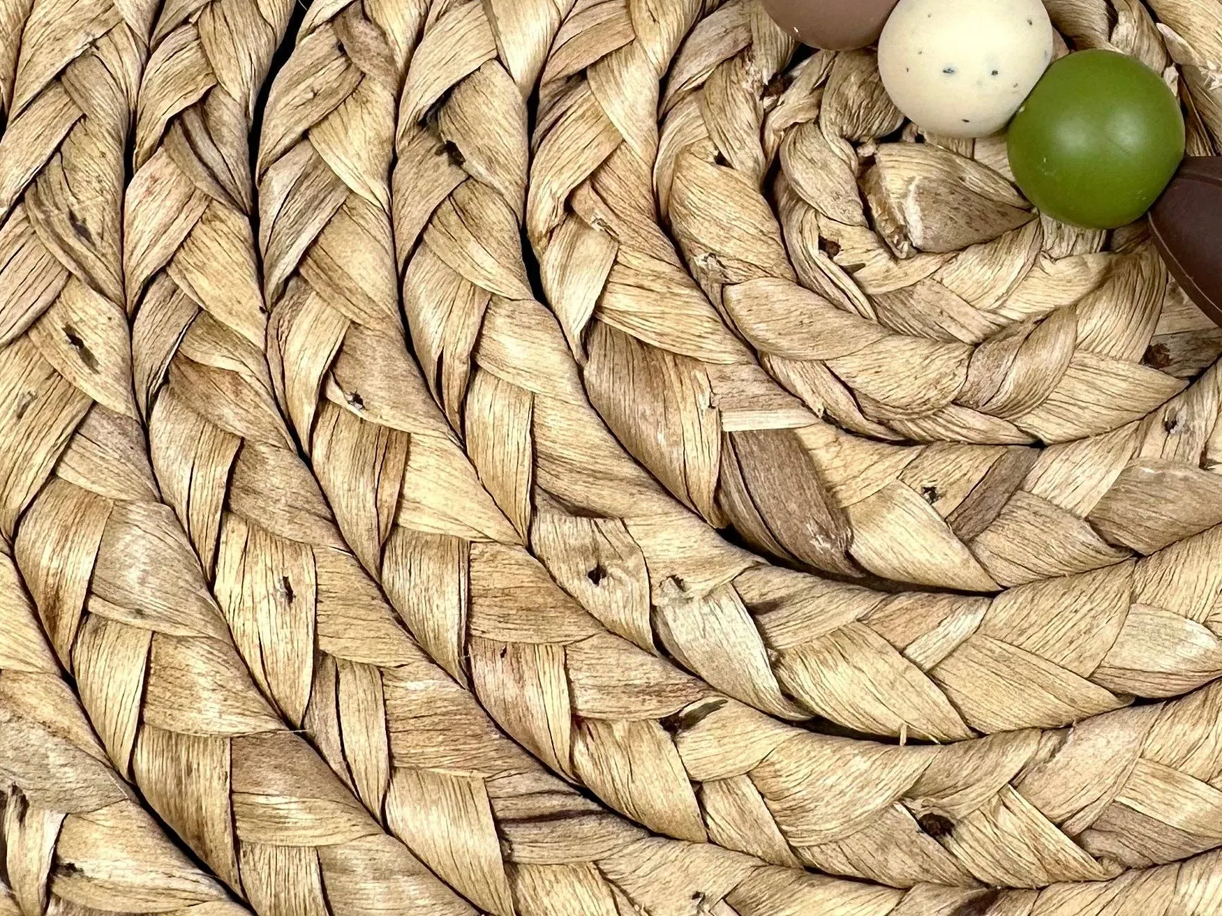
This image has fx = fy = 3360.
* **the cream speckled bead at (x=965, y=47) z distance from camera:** 29 cm
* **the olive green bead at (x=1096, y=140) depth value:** 29 cm
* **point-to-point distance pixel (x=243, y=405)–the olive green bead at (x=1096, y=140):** 8 cm
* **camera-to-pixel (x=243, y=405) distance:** 29 cm
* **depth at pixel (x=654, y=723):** 28 cm
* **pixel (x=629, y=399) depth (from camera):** 29 cm
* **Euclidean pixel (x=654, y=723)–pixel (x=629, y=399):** 3 cm
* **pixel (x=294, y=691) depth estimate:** 28 cm
